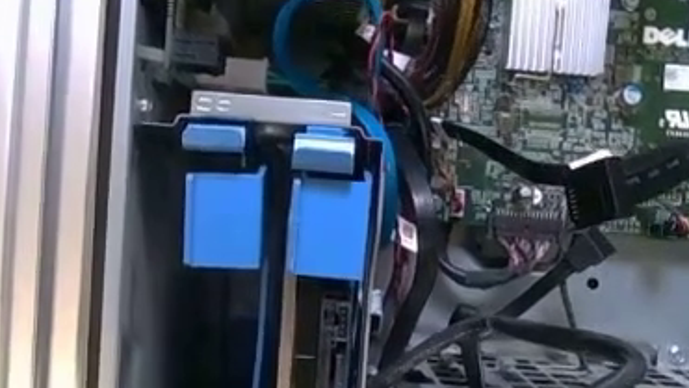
To grasp the black connector @ x=597, y=182, the gripper must open about 14 mm.
In this image, the depth of the black connector @ x=597, y=182 is roughly 161 mm.
